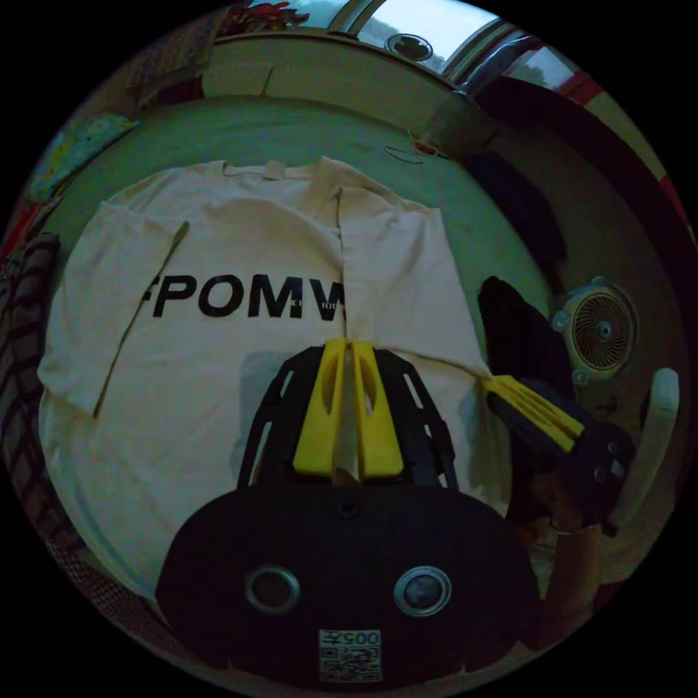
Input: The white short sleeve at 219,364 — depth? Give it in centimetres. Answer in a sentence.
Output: From where the picture was taken, the white short sleeve at 219,364 is about 17.7 centimetres away.
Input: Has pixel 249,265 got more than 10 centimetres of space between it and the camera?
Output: Yep.
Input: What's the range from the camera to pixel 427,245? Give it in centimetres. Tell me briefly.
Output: Measured from the camera, pixel 427,245 is 31.2 centimetres away.
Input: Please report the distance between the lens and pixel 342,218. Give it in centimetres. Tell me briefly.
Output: The depth of pixel 342,218 is 27.3 centimetres.
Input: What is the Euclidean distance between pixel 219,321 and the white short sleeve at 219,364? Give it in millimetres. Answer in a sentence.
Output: The real-world distance between pixel 219,321 and the white short sleeve at 219,364 is approximately 47 millimetres.
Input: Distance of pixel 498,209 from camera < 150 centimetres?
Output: Yep.
